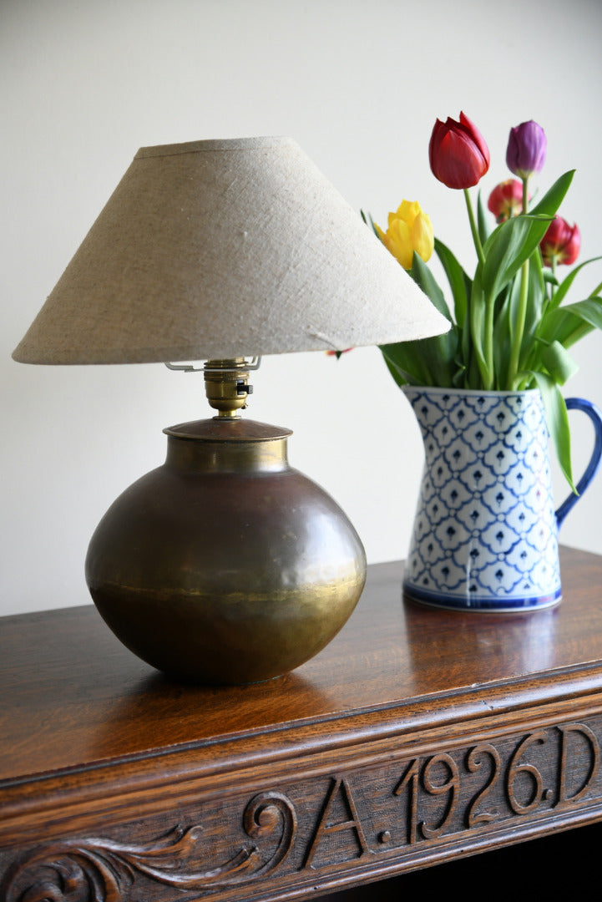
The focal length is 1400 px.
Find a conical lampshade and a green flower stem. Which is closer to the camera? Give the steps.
Conical lampshade: at (226, 264), depth ≈ 109.8 cm
Green flower stem: at (521, 307), depth ≈ 143.1 cm
Depths: 109.8 < 143.1
Answer: conical lampshade
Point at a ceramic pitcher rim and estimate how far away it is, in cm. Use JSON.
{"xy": [469, 391], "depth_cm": 142.1}
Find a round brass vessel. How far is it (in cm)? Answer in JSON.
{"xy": [226, 557], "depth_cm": 116.0}
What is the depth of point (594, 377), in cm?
191.0
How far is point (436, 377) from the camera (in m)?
1.46
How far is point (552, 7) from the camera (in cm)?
177.4
